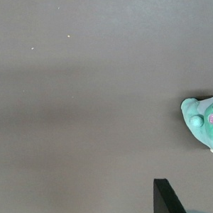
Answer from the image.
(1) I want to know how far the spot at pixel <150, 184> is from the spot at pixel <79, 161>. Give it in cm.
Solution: About 17.8 cm.
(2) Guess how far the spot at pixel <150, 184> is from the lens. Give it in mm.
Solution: About 675 mm.
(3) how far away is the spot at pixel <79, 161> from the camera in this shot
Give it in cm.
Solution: About 65.7 cm.
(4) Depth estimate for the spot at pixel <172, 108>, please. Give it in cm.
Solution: About 62.5 cm.
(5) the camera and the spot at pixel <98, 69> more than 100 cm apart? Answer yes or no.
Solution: No.
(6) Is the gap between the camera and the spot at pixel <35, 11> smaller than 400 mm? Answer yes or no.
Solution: No.
